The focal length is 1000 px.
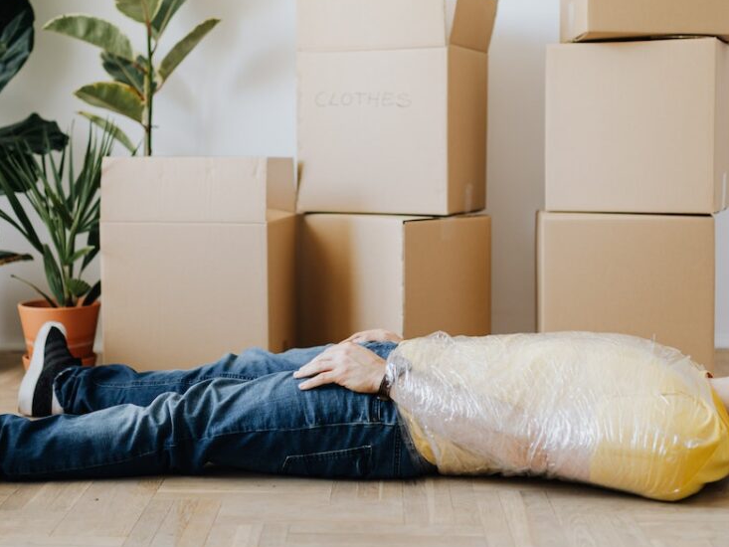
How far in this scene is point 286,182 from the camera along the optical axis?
2.53m

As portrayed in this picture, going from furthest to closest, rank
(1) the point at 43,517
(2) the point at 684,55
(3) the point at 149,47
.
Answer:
1. (3) the point at 149,47
2. (2) the point at 684,55
3. (1) the point at 43,517

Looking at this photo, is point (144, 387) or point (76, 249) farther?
point (76, 249)

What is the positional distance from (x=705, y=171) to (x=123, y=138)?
1.57m

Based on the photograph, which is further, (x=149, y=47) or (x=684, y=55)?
(x=149, y=47)

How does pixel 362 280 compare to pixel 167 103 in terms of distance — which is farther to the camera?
pixel 167 103

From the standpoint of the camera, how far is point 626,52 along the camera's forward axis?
2.32 metres

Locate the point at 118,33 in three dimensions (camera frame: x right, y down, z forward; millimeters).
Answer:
(-680, -665, 2746)

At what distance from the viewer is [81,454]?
67.2 inches

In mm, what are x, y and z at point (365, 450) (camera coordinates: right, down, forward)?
(2, 302, 1717)

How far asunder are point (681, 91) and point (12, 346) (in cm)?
213

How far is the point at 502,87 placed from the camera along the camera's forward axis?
9.84 feet

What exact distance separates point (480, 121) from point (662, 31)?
62cm

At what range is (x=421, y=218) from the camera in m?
2.48

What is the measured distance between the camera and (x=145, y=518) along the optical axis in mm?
1576

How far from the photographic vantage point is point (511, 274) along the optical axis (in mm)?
3049

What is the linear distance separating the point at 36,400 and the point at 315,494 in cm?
62

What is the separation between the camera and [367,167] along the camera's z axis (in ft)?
8.26

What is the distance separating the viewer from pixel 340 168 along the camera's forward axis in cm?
254

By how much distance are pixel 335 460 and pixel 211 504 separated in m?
0.22

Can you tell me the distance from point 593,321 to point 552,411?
31.5 inches

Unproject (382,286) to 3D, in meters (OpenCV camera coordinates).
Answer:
(0.04, 0.03, 2.46)

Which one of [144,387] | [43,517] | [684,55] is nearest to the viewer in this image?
[43,517]
